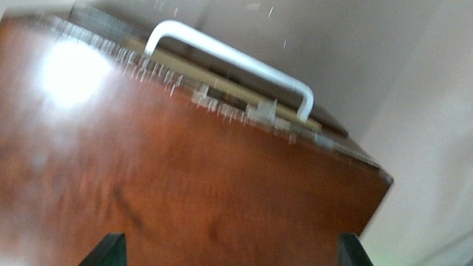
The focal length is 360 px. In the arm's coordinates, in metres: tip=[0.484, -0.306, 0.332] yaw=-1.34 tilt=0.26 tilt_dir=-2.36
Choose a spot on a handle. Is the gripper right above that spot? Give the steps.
Handle: at (172, 29)
Where the gripper would land: (218, 133)
Gap right in the image ≈ -0.034 m
Gap up in the image ≈ 0.078 m
Image right, in the arm's axes = (cos(yaw), sin(yaw)) = (cos(-1.34), sin(-1.34)) = (0.229, -0.973)
Image up, in the arm's axes = (-sin(yaw), cos(yaw)) = (0.973, 0.229)
Move = gap right × image right + gap up × image up = -0.034 × (0.229, -0.973) + 0.078 × (0.973, 0.229) = (0.068, 0.051) m
New position = tip + move = (0.484, -0.306) + (0.068, 0.051) = (0.552, -0.255) m
Distance to move = √(0.068² + 0.051²) = 0.085 m
Lined up (within 0.02 m)? 0.085 ≥ 0.02, so no
